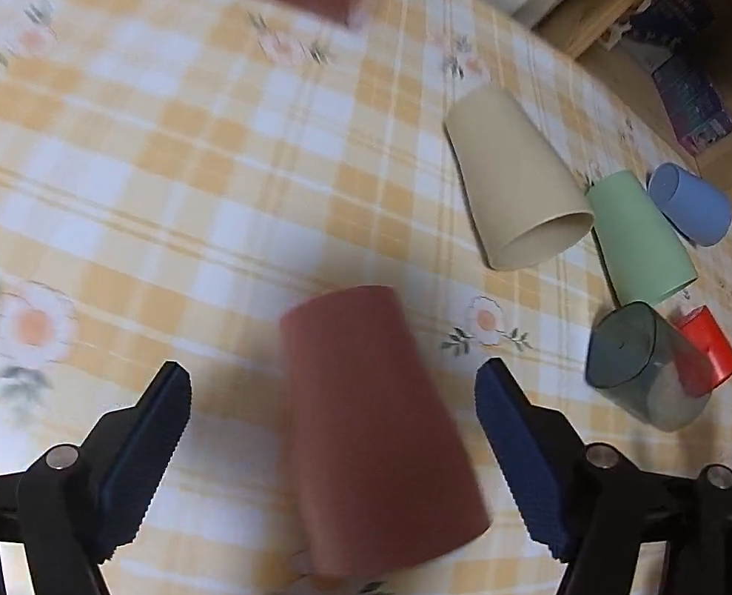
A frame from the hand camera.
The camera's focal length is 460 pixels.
Question: Which one is less deep in the scene, the spot at pixel (511,365) or the spot at pixel (291,330)?
Answer: the spot at pixel (291,330)

Question: Could you tell me how far apart the spot at pixel (511,365) and the spot at pixel (251,527) really are? Give it in millimeters.
Answer: 172 mm

Question: Estimate the distance between the camera and the spot at pixel (98,351). Give it in millimeters.
Answer: 170 mm

Question: Report the depth value at the spot at pixel (596,376). Give it in millimeters.
Answer: 282 mm

Question: closest to cam between the spot at pixel (348,198) and the spot at pixel (251,527)?
Answer: the spot at pixel (251,527)

Question: how far away is the spot at pixel (291,330) from the spot at pixel (200,294)
Give it in millimeters.
Answer: 51 mm

